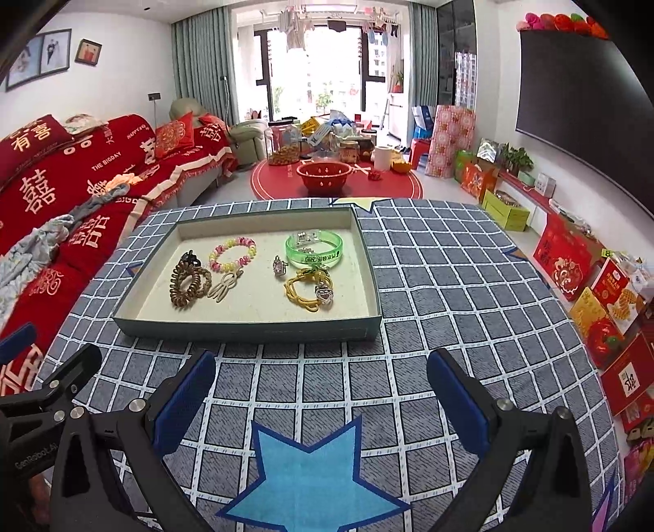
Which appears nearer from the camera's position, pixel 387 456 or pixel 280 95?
pixel 387 456

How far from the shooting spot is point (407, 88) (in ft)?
7.926

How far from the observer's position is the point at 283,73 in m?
3.246

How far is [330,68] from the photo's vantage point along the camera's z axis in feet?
10.486

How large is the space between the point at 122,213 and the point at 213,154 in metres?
1.135

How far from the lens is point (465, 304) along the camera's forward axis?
257 millimetres

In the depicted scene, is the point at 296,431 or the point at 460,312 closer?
the point at 296,431

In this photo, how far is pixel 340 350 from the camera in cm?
22.3

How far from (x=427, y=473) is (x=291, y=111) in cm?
488.3

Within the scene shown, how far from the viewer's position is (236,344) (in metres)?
0.230

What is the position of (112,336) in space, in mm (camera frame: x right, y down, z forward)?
(-260, 71, 230)

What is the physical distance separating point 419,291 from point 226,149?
2.207m

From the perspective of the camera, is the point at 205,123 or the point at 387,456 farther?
the point at 205,123

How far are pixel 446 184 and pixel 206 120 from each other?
2500 millimetres

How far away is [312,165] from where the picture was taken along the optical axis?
2.700ft

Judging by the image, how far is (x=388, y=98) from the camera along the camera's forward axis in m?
3.482

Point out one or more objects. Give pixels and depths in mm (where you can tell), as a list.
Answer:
- green bangle [313, 247]
- pastel bead bracelet [232, 254]
- beige clip [224, 286]: 282 mm
- brown coiled bracelet [189, 285]
- tablecloth [449, 286]: 279 mm
- shallow grey-green tray [245, 331]: 213 mm

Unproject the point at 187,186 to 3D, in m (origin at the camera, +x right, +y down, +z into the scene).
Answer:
(-0.857, -0.600, 1.379)
